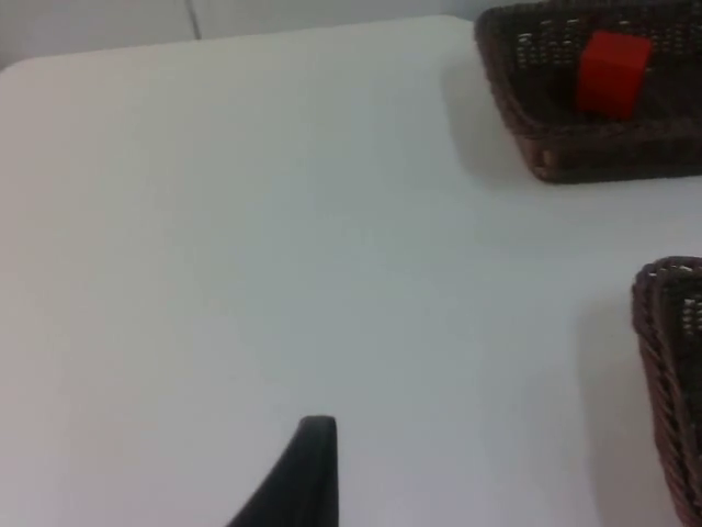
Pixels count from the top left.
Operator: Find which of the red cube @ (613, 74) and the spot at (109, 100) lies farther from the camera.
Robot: The spot at (109, 100) is the more distant one.
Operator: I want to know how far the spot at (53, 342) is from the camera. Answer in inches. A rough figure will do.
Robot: Depth: 19 inches.
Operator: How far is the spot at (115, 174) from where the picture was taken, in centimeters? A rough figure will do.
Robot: Close to 60 centimeters.
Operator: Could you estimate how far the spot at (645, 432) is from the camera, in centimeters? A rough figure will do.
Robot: It's roughly 42 centimeters from the lens.
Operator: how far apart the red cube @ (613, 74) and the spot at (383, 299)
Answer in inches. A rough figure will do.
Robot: 11 inches
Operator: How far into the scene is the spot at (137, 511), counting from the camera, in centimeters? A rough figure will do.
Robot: The camera is 40 centimeters from the spot at (137, 511).
